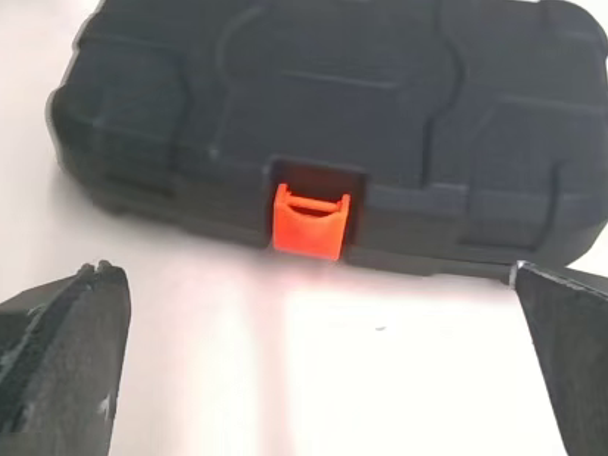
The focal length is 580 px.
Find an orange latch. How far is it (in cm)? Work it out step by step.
Position in the image: (308, 224)
Edges: (274, 216), (345, 228)
Size in the image = √((345 − 274)² + (228 − 216)²) = 72 px
Real size ≈ 2.8 cm
Distance from the camera = focal length × real size / size in the image = 580 × 2.8 / 72 = 22.6 cm
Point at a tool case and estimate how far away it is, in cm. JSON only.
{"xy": [371, 124], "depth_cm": 22.8}
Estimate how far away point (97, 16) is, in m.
0.266
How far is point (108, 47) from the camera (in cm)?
25.6
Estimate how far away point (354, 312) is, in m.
0.253
